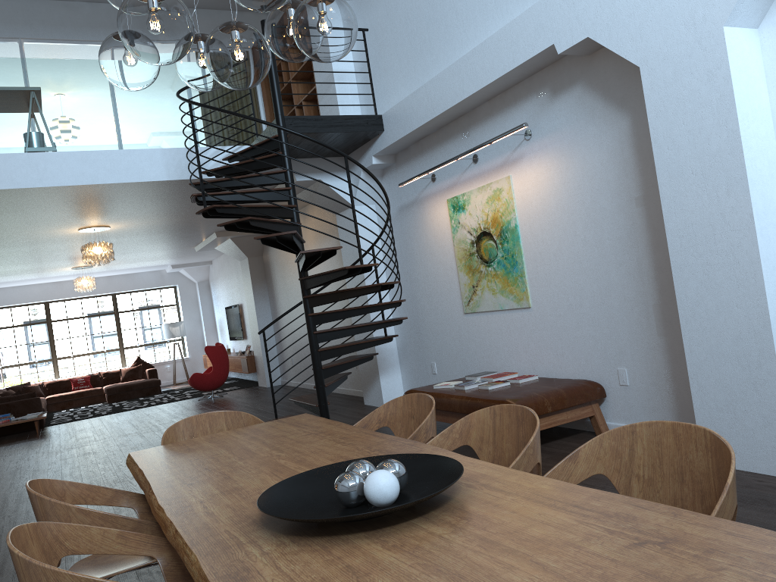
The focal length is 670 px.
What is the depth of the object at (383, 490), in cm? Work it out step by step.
Endpoints: (381, 469), (381, 507)
True size ≈ 10.4 cm
Apparent size = 507 - 469 = 38 px
Depth = focal length × true size / apparent size = 670 × 10.4 / 38 = 183.4 cm
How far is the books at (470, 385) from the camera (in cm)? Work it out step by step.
Endpoints: (455, 389), (484, 382)
True size ≈ 26.3 cm
Apparent size = √((484 - 455)² + (389 - 382)²) = 30 px
Depth = focal length × true size / apparent size = 670 × 26.3 / 30 = 587.4 cm
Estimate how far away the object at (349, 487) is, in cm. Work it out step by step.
Endpoints: (349, 471), (349, 507)
True size ≈ 10.2 cm
Apparent size = 507 - 471 = 36 px
Depth = focal length × true size / apparent size = 670 × 10.2 / 36 = 189.8 cm
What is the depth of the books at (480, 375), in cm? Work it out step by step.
Endpoints: (464, 378), (496, 371)
True size ≈ 30.9 cm
Apparent size = √((496 - 464)² + (378 - 371)²) = 33 px
Depth = focal length × true size / apparent size = 670 × 30.9 / 33 = 627.4 cm
